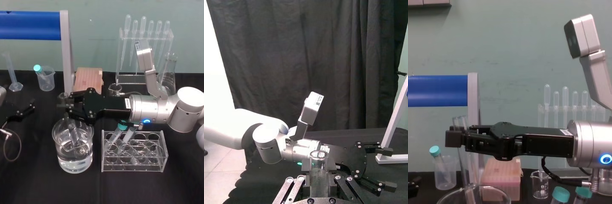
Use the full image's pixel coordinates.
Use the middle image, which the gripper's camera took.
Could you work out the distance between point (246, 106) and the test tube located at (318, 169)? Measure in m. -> approx. 1.207 m
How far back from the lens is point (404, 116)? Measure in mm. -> approx. 1198 mm
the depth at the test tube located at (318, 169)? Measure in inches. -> approx. 5.7 in
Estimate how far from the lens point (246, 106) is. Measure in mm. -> approx. 1263 mm
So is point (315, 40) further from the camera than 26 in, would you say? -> yep
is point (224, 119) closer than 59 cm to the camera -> yep
